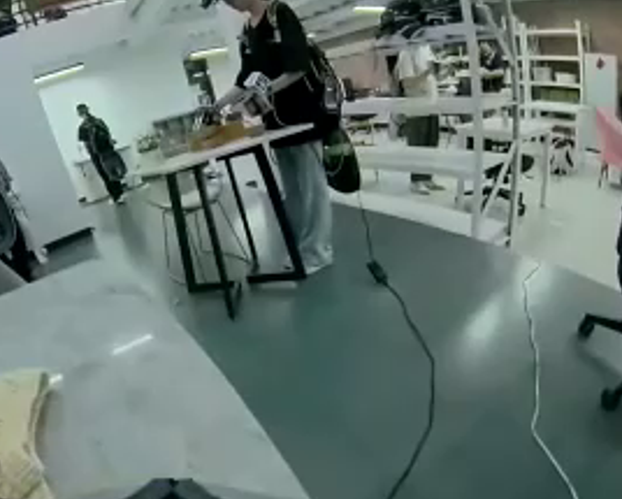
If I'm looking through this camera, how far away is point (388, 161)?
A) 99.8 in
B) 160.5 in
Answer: A
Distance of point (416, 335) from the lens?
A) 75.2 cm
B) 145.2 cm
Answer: B
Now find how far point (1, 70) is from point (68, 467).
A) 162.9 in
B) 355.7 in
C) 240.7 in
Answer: A
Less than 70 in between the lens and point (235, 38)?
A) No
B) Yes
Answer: A
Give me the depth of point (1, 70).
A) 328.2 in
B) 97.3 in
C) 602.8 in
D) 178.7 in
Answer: B
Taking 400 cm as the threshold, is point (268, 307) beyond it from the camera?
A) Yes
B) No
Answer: B
